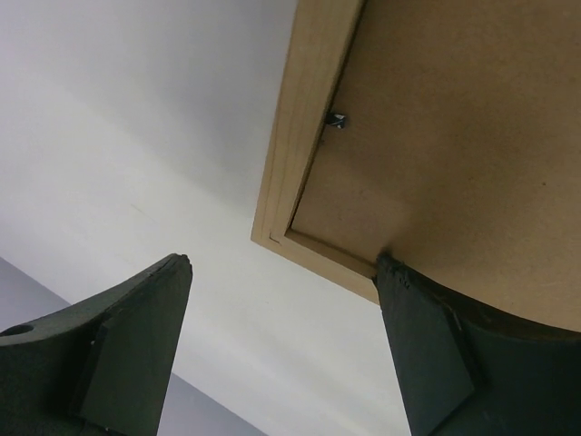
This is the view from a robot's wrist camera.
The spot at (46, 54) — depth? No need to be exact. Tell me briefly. Looks like 16 cm.
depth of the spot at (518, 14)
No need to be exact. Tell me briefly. Approximately 8 cm.
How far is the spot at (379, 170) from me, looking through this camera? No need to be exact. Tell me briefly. Roughly 12 cm.
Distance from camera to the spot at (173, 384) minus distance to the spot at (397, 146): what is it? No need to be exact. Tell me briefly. Around 44 cm deeper.
